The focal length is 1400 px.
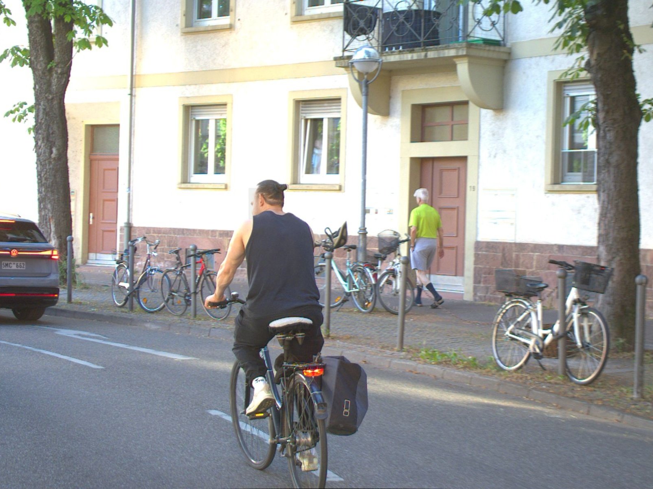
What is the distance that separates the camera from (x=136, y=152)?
1124 inches

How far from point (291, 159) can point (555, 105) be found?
631 centimetres

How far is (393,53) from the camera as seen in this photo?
78.3 feet

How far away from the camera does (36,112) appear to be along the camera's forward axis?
81.1ft

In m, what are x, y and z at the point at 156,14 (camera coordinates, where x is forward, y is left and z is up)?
(28.24, 3.45, 4.64)

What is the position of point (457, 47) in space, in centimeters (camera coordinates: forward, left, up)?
(2128, -199, 298)

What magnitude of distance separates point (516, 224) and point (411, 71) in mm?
3486

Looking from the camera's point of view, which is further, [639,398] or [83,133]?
[83,133]

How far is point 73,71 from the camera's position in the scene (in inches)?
957

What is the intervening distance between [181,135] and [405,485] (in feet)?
66.6

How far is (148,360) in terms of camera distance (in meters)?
14.5

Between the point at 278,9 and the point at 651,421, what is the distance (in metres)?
16.6

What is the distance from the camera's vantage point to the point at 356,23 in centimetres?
2455

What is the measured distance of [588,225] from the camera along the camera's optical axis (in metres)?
20.3

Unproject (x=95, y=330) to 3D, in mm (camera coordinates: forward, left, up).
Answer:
(18117, 2997, -1110)

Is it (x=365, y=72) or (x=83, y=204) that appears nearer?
(x=365, y=72)

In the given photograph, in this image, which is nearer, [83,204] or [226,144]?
[83,204]

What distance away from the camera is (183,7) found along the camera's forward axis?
91.1ft

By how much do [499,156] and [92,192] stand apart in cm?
1125

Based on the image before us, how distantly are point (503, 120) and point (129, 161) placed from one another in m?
10.5

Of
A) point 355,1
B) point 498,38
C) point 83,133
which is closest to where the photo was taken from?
point 498,38

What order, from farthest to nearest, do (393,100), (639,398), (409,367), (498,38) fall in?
(393,100) → (498,38) → (409,367) → (639,398)

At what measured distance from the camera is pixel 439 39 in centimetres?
2204
